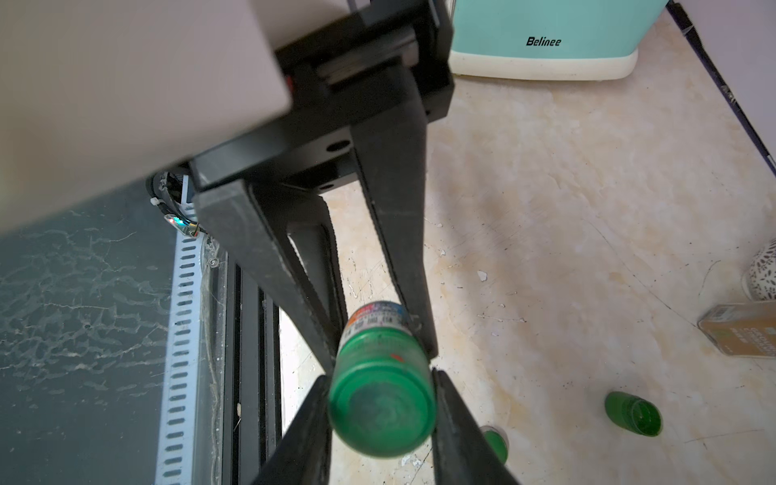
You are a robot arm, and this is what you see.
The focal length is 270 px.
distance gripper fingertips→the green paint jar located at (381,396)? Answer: My estimate: 1.9 cm.
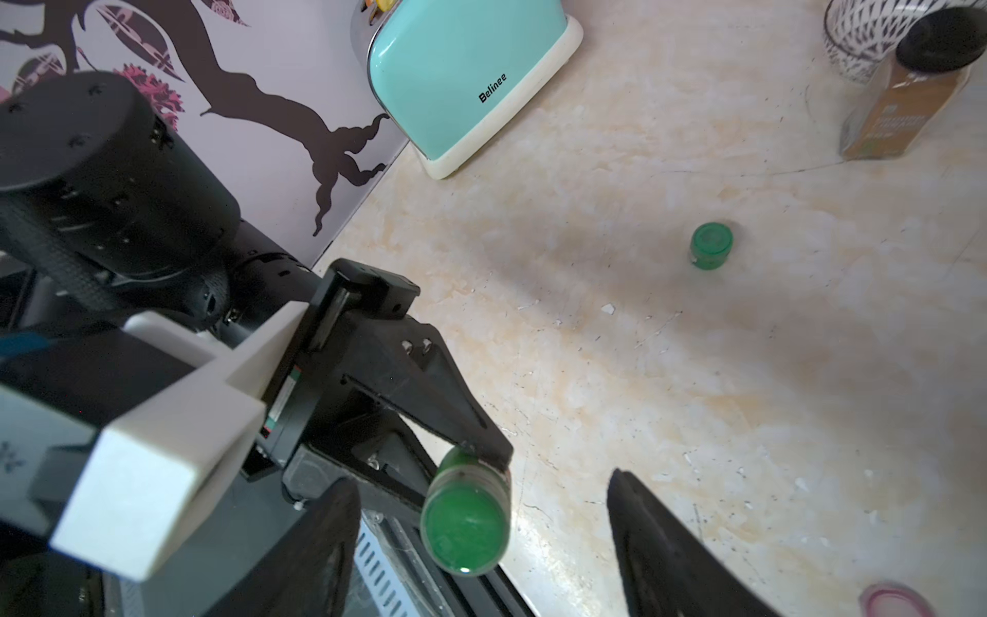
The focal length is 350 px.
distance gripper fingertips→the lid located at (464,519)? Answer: My estimate: 3.5 cm.
